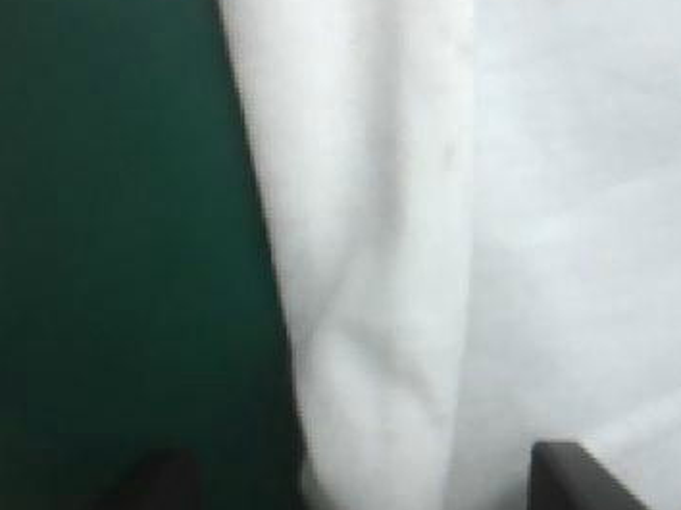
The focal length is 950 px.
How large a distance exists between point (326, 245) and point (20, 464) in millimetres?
48

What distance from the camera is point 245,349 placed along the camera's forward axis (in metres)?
0.123

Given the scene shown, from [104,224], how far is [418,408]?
1.75 inches

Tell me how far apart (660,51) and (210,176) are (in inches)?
2.36

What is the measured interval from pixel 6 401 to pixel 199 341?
0.97 inches

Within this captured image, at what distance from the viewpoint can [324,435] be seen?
4.57 inches

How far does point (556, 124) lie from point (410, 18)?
25 mm

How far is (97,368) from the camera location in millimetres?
121

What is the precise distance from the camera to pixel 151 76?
113 millimetres

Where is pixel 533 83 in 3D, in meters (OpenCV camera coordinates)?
(0.025, -0.022, 0.121)

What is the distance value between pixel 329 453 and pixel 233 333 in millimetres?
20

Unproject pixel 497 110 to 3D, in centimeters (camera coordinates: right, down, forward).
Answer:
(2.0, -1.8, 12.0)

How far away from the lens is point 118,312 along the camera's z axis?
119 mm

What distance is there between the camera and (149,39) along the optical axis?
0.112m

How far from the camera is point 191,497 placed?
11.2 cm

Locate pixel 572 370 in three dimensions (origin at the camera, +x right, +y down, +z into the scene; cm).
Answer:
(3.2, 1.6, 13.0)

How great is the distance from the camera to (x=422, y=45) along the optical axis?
113mm

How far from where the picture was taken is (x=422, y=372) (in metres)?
0.115
